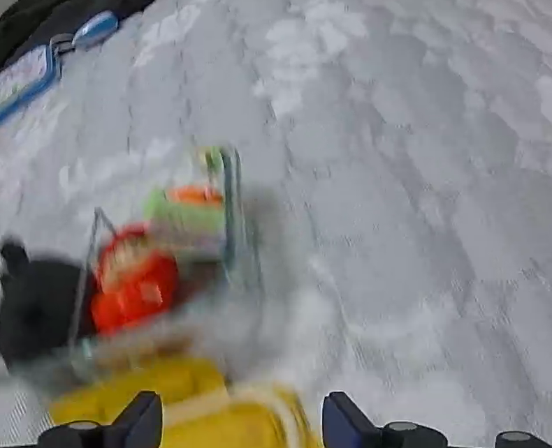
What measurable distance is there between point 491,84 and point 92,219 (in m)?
0.342

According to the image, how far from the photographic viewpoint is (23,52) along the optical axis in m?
0.844

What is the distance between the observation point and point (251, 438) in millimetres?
235

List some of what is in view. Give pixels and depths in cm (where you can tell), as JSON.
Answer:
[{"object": "black plush toy", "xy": [37, 299], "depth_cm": 28.7}, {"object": "green toy", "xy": [187, 222], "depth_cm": 30.0}, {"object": "blue-edged case", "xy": [22, 86], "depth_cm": 75.1}, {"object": "red doll", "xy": [135, 285], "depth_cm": 29.1}, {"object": "clear glass container", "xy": [240, 229]}, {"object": "dark cloth", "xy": [44, 20]}]

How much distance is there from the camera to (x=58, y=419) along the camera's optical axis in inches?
10.98

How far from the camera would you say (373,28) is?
0.461 metres

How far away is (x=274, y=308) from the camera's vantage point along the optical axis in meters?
0.290

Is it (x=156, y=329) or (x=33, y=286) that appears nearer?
(x=156, y=329)

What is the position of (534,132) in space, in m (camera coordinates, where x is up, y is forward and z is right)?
(0.061, 0.299, 0.164)

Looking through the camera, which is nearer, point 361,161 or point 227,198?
point 227,198

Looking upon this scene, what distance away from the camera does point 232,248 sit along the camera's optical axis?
261 millimetres

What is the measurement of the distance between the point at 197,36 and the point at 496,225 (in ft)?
1.581

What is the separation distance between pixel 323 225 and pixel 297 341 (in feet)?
0.266

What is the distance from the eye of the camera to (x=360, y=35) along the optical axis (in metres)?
0.460

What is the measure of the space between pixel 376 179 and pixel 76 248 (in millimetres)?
254

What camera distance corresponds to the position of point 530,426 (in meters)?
0.190

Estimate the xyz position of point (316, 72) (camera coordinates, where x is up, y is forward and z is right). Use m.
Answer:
(0.134, 0.446, 0.037)
